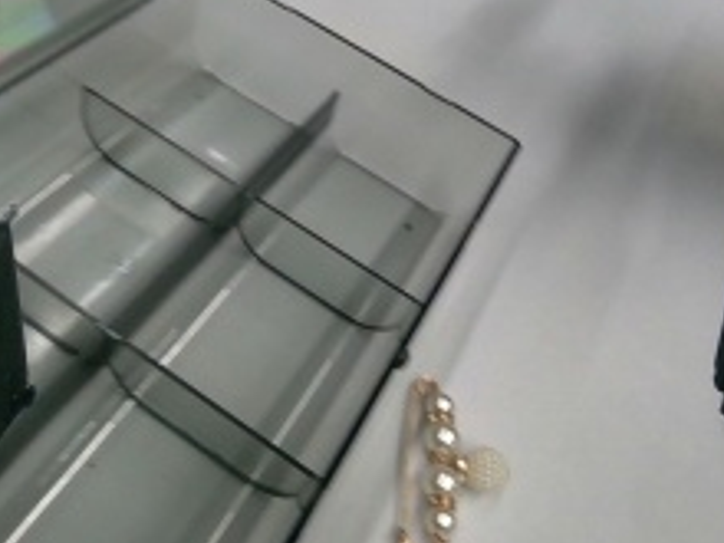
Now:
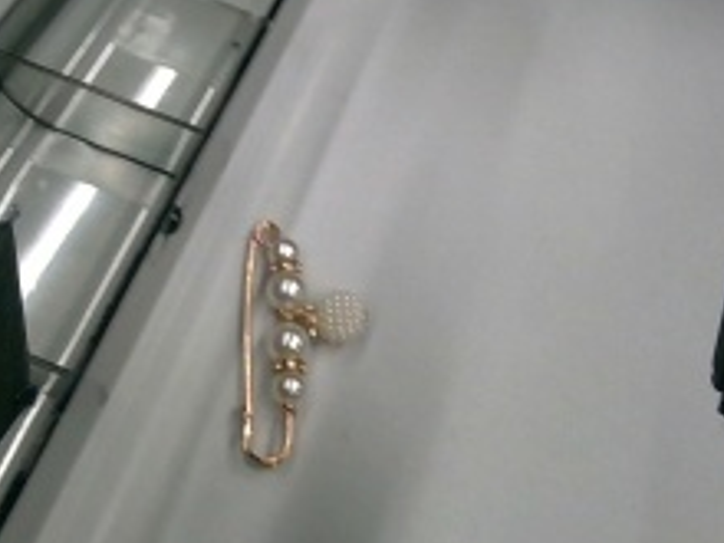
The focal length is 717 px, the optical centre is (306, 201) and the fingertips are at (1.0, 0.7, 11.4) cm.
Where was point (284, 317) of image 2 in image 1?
[440, 460]
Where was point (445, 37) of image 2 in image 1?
[565, 254]
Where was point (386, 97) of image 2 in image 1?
[523, 294]
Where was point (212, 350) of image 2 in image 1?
[376, 474]
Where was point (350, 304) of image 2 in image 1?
[497, 460]
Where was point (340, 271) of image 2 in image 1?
[485, 431]
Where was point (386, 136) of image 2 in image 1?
[523, 326]
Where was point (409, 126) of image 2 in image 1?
[541, 322]
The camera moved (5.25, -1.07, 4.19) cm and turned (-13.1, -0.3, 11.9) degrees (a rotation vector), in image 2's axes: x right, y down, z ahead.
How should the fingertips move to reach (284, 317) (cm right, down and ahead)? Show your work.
Same point in image 1: (440, 460)
Lens distortion: small
Without the rotation = (440, 460) rotated by (13.1, 0.3, -11.9) degrees = (469, 256)
Shift in x = 469 - 284 = 185 px
Pixels from centre = 469 - 306 = 163 px
Depth = (focal length · move right - pixels from centre · move ahead) / shift = (717 · 5.25 - 163 · 4.19) / 185 = (3764.25 - 682.97) / 185 = 3081.28 / 185 = 16.7 cm
Right of the camera = (x - centre x) · depth / focal length = (284 - 306) · 16.7 / 717 = -0.5 cm
Down from the camera = (y - centre y) · depth / focal length = (317 - 201) · 16.7 / 717 = 2.7 cm
From the fingertips = (right, down, depth) - fingertips = (-0.5, 2.7, 16.7) - (1.0, 0.7, 11.4) = (-1.5, 2.0, 5.3) cm
Between the fingers? no
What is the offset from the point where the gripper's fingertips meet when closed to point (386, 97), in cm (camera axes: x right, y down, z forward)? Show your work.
Same point in image 1: (523, 294)
Lens distortion: small
Without the rotation = (523, 294) rotated by (13.1, 0.3, -11.9) degrees = (525, 83)
Shift in x = 525 - 386 = 139 px
Pixels from centre = 525 - 306 = 219 px
Depth = (focal length · move right - pixels from centre · move ahead) / shift = (717 · 5.25 - 219 · 4.19) / 139 = (3764.25 - 917.61) / 139 = 2846.64 / 139 = 20.5 cm
Right of the camera = (x - centre x) · depth / focal length = (386 - 306) · 20.5 / 717 = 2.3 cm
Down from the camera = (y - centre y) · depth / focal length = (97 - 201) · 20.5 / 717 = -3.0 cm
From the fingertips = (right, down, depth) - fingertips = (2.3, -3.0, 20.5) - (1.0, 0.7, 11.4) = (1.3, -3.7, 9.1) cm
Between the fingers? no
